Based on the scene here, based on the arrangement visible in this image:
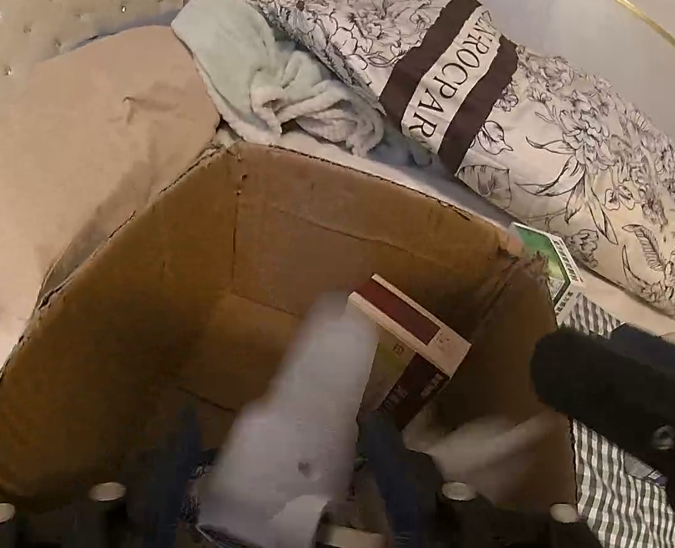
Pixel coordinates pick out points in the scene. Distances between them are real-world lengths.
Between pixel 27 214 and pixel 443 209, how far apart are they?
29.8 cm

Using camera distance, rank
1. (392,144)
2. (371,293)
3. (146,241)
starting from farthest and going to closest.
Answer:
(392,144) → (371,293) → (146,241)

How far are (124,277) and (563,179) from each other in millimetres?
505

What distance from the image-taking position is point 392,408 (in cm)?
23.1

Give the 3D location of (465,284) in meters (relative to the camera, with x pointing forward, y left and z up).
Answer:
(0.256, -0.089, -0.006)

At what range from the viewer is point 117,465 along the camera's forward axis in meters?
0.192

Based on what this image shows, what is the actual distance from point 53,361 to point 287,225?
0.179m

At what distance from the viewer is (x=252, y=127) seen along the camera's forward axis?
20.59 inches

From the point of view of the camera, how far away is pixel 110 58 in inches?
16.40

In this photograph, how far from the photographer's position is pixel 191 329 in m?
0.267

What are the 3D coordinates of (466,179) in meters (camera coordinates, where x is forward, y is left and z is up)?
(0.500, -0.180, 0.132)

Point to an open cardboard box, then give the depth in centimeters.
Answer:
(146,293), 18.8 centimeters

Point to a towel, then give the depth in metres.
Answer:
[282, 75], 0.526 metres

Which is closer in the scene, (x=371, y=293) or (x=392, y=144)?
(x=371, y=293)

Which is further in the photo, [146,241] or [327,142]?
[327,142]

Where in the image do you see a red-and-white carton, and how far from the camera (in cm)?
(414, 348), 19.8 cm

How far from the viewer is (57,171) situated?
0.264 meters

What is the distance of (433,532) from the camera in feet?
0.216

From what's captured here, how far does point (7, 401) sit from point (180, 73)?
491 millimetres

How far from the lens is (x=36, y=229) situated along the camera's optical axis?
0.215 m
